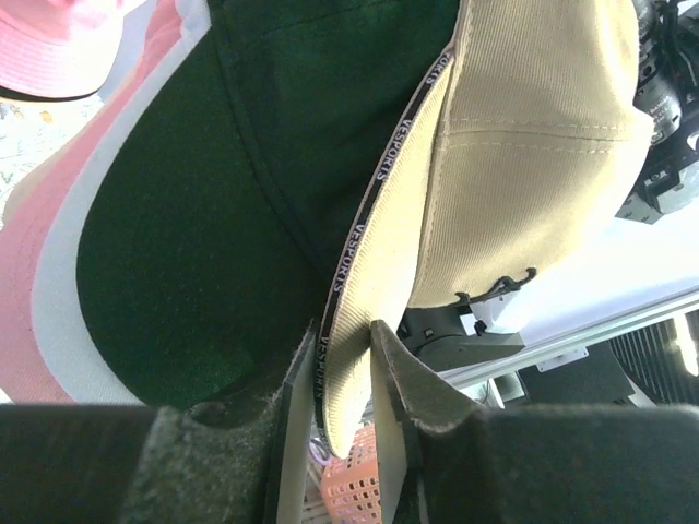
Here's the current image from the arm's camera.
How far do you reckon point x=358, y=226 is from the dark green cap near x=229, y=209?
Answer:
5 centimetres.
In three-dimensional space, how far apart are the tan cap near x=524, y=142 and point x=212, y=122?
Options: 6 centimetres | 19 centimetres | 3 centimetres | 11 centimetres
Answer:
11 centimetres
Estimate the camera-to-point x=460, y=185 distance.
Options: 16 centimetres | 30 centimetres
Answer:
16 centimetres
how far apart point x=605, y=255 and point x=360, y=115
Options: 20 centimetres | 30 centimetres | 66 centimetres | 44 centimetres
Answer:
66 centimetres
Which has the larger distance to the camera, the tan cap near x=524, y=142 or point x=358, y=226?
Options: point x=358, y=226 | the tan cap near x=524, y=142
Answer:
the tan cap near x=524, y=142
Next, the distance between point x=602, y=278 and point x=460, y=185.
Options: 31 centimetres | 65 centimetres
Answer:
65 centimetres
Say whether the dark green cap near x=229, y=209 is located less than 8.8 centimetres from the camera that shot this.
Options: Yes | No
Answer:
No
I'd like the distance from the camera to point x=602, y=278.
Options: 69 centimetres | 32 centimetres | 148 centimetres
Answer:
69 centimetres
